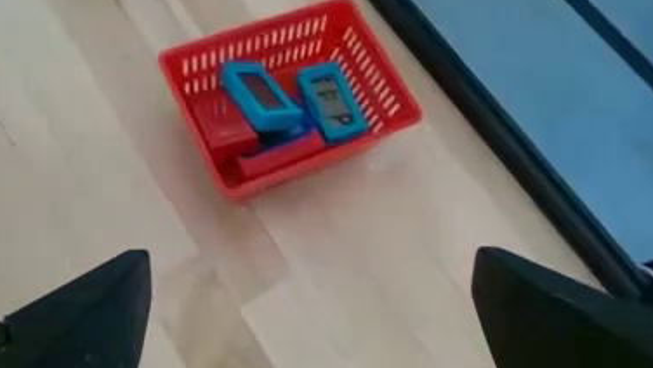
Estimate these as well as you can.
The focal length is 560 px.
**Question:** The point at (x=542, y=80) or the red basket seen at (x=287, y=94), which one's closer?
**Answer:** the red basket seen at (x=287, y=94)

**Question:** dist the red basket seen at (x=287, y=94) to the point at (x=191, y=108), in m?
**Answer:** 0.080 m

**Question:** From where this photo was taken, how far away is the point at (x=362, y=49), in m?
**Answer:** 0.421 m

